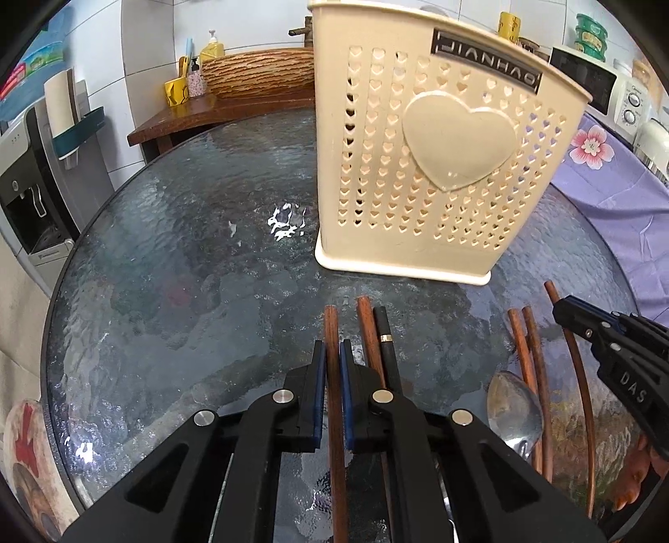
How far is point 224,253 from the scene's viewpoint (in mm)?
183

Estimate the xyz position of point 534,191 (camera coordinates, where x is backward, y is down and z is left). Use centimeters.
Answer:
(-10.5, -5.1, -11.3)

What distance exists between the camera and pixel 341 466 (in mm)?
97

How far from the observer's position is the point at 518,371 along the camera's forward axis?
13.0 centimetres

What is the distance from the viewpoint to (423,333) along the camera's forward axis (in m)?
0.15

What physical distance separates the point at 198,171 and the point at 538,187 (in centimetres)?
34.2

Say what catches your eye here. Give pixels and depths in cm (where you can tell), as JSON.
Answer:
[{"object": "wooden shelf", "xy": [218, 113], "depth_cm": 49.8}, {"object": "woven basket", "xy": [259, 77], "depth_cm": 47.9}, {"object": "water dispenser", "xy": [29, 184]}, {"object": "black chopstick", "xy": [387, 343], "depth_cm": 13.6}, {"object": "round glass table", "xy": [188, 293]}, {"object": "cream perforated utensil holder", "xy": [435, 167], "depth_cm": 10.8}]

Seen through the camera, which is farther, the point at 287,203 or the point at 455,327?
the point at 287,203

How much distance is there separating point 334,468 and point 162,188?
1.069ft

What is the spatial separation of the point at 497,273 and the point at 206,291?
0.23 m

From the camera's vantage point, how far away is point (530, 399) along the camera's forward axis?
0.349ft

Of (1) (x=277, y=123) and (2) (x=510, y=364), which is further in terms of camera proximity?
(1) (x=277, y=123)

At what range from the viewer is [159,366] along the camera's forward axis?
0.404 feet

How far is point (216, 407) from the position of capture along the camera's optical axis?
0.374 feet

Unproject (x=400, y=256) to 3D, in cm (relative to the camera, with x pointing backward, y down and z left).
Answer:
(-16.3, -1.6, -4.3)

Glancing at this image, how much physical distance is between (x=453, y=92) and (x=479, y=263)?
0.386 ft

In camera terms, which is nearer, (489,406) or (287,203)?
(489,406)

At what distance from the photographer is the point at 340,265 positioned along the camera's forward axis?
17.1 centimetres
